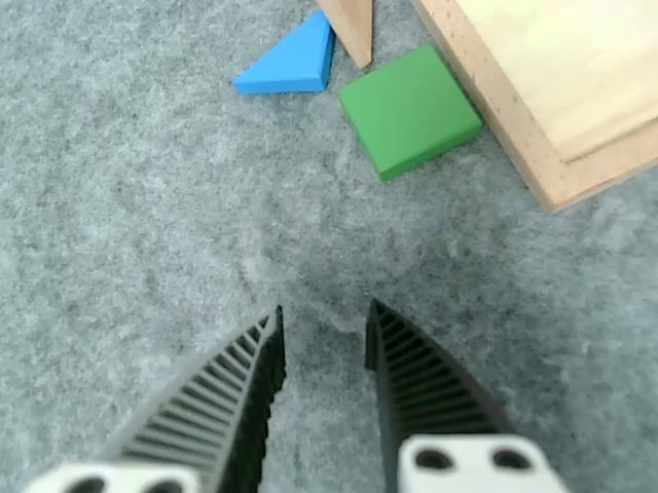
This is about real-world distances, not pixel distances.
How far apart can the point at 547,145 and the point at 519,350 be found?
5.8 cm

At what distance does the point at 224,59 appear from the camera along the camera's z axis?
178 mm

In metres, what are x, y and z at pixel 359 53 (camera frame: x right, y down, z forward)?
(0.014, -0.064, 0.160)

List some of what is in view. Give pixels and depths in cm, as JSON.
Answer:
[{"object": "green square", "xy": [410, 109], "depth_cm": 14.4}]

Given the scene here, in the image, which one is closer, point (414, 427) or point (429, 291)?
point (414, 427)

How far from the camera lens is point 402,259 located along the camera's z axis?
5.56 inches

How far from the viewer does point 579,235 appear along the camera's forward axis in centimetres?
13.3

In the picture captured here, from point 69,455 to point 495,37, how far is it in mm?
192

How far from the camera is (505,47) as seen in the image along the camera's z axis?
0.468 feet

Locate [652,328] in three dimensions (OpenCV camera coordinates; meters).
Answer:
(0.091, 0.024, 0.127)

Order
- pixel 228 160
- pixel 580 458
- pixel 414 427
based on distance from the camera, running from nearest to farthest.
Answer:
1. pixel 414 427
2. pixel 580 458
3. pixel 228 160

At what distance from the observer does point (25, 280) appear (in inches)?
6.70

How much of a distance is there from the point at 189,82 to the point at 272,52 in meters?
0.04

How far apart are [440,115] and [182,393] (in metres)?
0.11

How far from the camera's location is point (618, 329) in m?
0.13

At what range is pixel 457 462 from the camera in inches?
2.79

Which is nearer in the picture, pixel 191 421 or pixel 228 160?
pixel 191 421

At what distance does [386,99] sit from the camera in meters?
0.15
